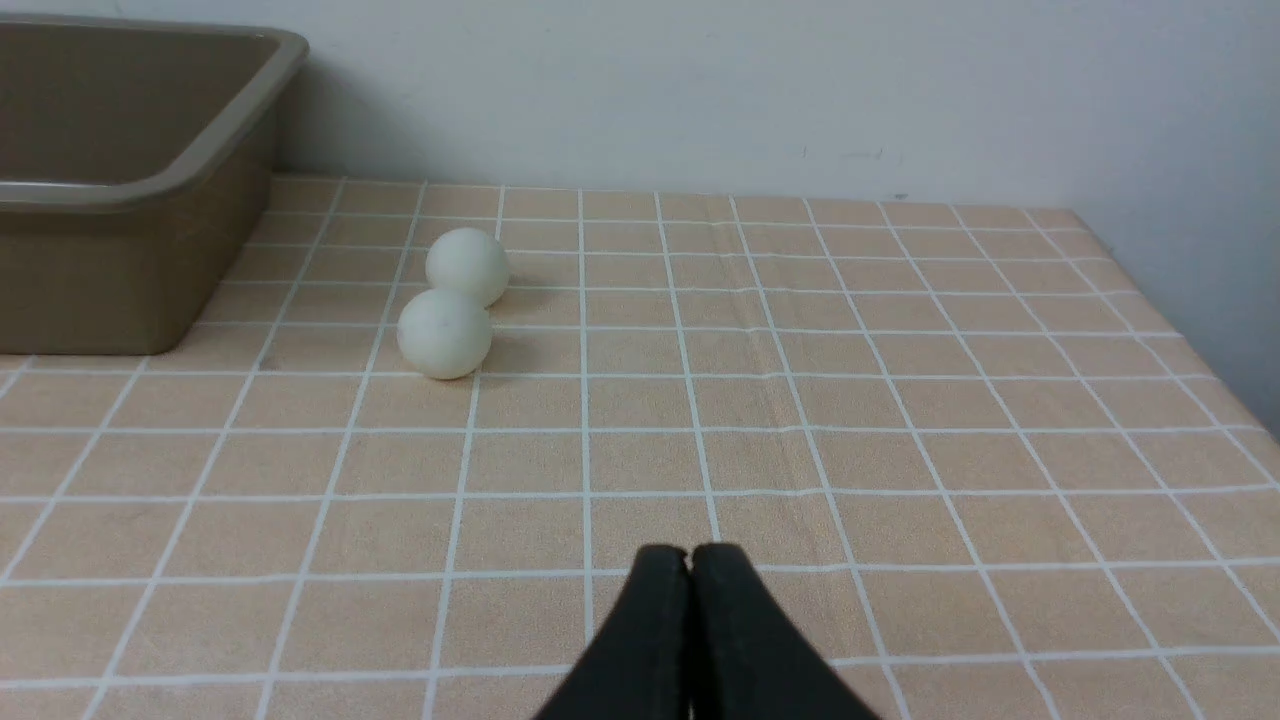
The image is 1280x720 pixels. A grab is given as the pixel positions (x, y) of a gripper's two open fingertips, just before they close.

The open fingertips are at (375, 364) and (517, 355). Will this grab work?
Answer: Yes

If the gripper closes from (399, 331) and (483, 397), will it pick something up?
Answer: Yes

